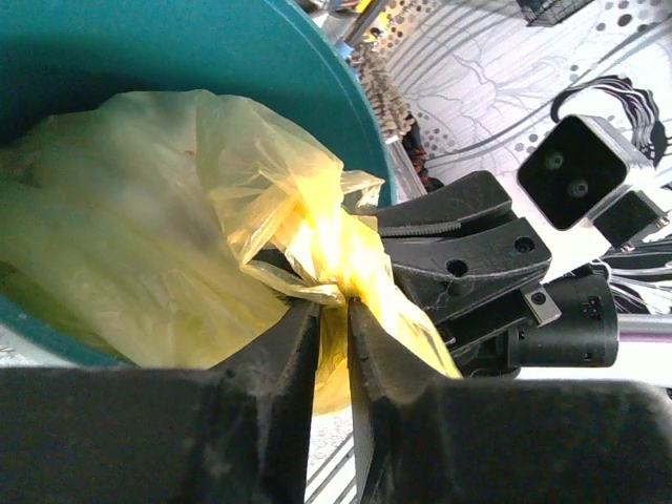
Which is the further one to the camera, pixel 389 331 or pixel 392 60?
pixel 392 60

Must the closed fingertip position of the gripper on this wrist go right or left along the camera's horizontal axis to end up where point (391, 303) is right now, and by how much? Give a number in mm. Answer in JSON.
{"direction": "right", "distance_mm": 21}

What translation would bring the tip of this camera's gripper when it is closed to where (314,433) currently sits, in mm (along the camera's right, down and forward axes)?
(-25, 196, 343)

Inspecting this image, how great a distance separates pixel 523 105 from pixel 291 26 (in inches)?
22.46

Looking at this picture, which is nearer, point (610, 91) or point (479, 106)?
point (610, 91)

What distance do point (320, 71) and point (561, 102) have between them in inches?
21.60

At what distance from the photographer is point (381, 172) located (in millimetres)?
311

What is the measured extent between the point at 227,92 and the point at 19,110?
12.9cm

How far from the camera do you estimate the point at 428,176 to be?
2.804 feet

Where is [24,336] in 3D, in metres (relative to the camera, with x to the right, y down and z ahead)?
(-0.095, 0.024, 0.123)

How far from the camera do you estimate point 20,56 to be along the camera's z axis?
21.4 cm

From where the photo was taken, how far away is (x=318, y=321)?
0.13 meters

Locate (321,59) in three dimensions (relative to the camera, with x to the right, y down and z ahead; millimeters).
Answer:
(-10, -138, 281)

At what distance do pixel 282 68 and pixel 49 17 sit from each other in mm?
136

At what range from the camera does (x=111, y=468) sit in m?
0.03

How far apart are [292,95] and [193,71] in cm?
7.0

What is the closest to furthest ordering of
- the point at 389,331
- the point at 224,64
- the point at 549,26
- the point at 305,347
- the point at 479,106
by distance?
1. the point at 305,347
2. the point at 389,331
3. the point at 224,64
4. the point at 549,26
5. the point at 479,106

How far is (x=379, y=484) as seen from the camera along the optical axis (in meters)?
0.07

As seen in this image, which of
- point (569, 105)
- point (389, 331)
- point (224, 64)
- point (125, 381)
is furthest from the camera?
point (569, 105)

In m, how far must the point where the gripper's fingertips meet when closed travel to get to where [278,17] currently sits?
0.21

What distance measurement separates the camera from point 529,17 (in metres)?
0.53

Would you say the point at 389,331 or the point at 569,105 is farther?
the point at 569,105

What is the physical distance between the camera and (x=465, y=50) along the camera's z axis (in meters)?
0.73

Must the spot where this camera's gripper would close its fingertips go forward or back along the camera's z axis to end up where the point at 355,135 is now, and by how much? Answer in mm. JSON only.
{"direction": "forward", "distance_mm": 160}

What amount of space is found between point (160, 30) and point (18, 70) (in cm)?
8.1

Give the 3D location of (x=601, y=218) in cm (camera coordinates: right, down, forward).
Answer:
(14.1, -2.1, 21.5)

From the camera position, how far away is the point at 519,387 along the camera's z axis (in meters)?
0.04
